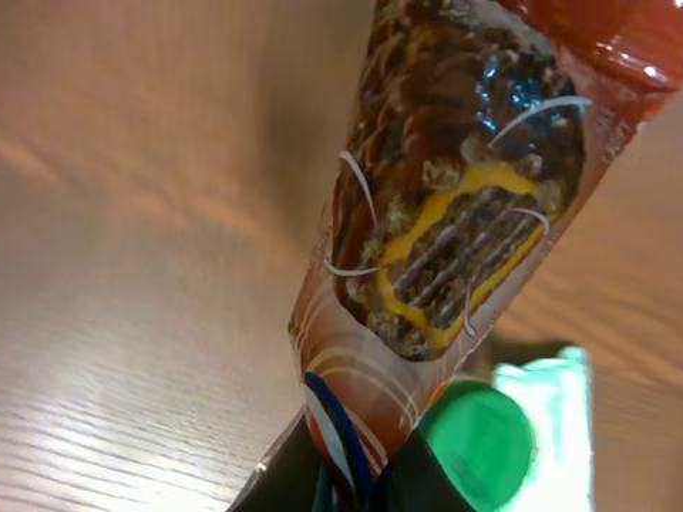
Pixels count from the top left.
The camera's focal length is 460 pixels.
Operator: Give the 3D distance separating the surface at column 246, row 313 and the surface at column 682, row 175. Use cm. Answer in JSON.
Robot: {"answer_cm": 35.5}
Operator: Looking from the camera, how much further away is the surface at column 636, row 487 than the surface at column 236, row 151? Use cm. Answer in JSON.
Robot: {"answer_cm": 8.5}
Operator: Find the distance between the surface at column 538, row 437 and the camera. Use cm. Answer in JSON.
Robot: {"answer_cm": 29.1}
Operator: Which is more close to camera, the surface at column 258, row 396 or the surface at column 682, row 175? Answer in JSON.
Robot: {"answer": "surface at column 258, row 396"}
